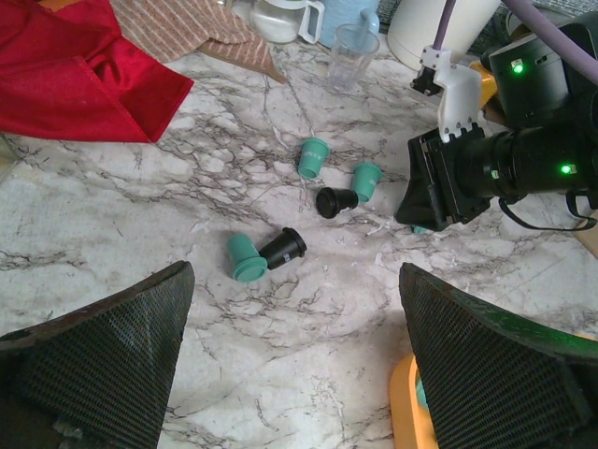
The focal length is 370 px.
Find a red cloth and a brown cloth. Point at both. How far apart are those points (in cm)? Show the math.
Red cloth: at (78, 83), depth ≈ 37.4 cm
Brown cloth: at (166, 28), depth ≈ 47.2 cm
Offset in the image plane ≈ 12.4 cm
Depth offset = 47.2 - 37.4 = 9.8 cm
Straight-line distance = √(offset in the image plane² + depth offset²) = √(12.4² + 9.8²) = 15.8 cm
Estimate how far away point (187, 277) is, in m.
0.14
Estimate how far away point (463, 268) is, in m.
0.45
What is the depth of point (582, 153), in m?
0.26
